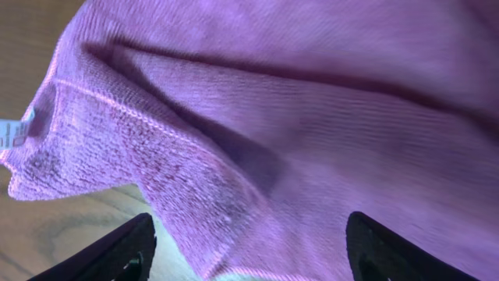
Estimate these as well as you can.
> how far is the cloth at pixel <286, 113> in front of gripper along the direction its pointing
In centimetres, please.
5.5
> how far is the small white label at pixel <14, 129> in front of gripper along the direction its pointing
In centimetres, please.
7.6
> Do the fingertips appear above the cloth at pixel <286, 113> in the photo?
no
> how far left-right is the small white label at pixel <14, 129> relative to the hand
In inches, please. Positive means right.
-5.9
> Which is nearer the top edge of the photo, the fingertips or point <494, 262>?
the fingertips
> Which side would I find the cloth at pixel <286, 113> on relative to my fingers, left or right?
right
